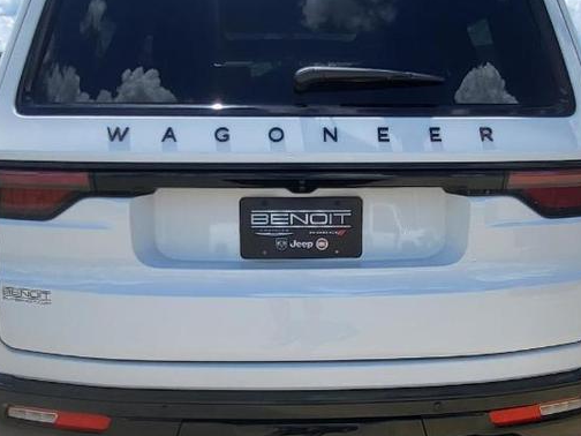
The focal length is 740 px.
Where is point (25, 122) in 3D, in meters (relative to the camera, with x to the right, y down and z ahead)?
(-0.75, -0.27, 2.12)

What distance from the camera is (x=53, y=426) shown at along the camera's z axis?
2.17 m

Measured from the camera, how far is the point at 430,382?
210cm

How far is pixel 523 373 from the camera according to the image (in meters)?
2.14

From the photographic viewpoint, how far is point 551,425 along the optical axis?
2.20 m

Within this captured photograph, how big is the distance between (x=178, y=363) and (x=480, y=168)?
1009 mm

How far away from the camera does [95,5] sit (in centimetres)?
228

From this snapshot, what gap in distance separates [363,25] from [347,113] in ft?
1.10

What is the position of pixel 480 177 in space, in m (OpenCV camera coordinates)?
(0.54, -0.12, 2.08)

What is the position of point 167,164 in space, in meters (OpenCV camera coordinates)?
(-0.33, -0.15, 2.03)

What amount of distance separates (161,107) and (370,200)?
646 mm

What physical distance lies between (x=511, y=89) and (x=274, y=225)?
2.71 ft

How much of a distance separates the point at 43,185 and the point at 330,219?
2.64 feet

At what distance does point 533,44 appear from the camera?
7.42 ft

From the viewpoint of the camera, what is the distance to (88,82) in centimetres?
218

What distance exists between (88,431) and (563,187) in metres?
1.54

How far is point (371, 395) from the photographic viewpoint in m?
2.08

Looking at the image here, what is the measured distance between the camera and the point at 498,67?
7.29 feet
